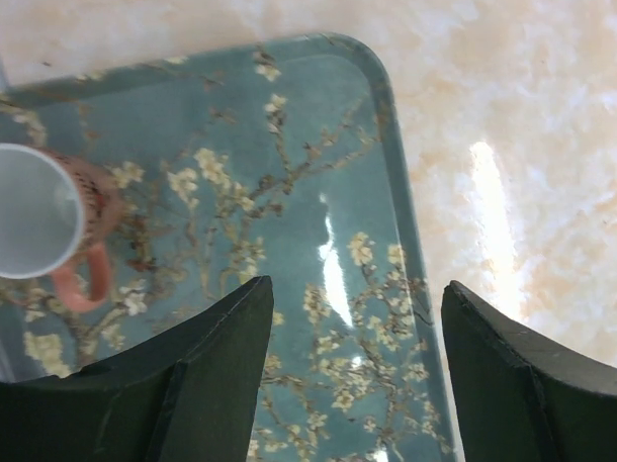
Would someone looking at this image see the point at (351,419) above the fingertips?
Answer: No.
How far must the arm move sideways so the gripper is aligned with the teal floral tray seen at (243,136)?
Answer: 8 cm to the left.
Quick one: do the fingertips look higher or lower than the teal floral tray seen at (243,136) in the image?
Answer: Lower.
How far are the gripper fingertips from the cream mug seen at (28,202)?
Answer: 22 cm.
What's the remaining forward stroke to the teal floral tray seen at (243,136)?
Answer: 18 cm.
